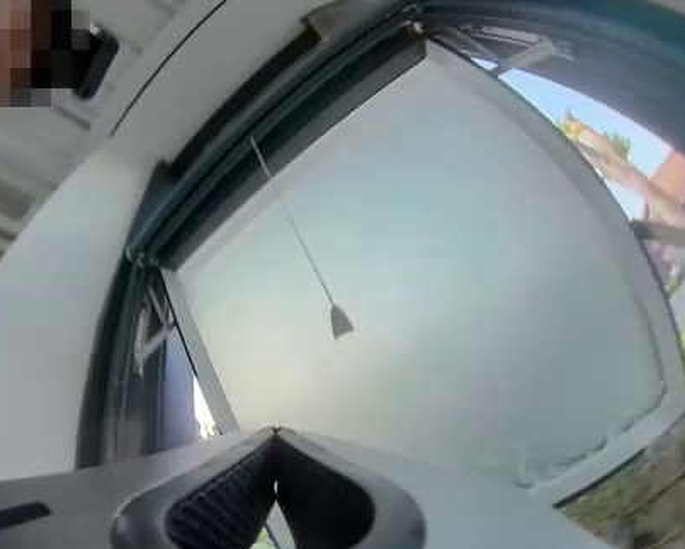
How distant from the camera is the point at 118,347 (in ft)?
1.07

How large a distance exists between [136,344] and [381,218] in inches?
19.57

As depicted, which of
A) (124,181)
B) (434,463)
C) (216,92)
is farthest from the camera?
(216,92)

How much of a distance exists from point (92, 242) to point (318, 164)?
58.5cm

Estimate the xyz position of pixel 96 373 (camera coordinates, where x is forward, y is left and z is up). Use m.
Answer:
(0.286, 0.410, -0.163)

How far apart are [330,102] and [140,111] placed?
0.92 meters

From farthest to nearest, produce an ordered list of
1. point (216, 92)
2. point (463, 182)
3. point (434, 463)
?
point (216, 92) > point (463, 182) > point (434, 463)

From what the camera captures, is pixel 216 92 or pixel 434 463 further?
pixel 216 92

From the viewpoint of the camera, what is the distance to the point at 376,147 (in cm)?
45.8

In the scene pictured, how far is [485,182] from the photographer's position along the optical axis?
0.40 meters

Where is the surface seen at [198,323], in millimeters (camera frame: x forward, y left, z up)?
(510, 324, -109)

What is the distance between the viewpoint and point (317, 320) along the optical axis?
43.9 centimetres

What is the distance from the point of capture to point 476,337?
0.37 meters

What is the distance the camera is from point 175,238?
1.619ft

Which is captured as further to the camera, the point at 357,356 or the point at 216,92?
the point at 216,92

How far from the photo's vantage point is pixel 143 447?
270 millimetres

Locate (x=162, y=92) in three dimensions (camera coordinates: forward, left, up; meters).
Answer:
(0.764, 0.670, 0.768)

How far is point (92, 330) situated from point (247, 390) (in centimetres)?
34.6

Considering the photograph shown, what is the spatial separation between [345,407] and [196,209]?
482 mm

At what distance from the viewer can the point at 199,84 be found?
2.676 feet

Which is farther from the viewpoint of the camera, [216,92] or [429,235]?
[216,92]

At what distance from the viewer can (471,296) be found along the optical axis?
1.241 ft

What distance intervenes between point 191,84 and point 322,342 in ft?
3.66
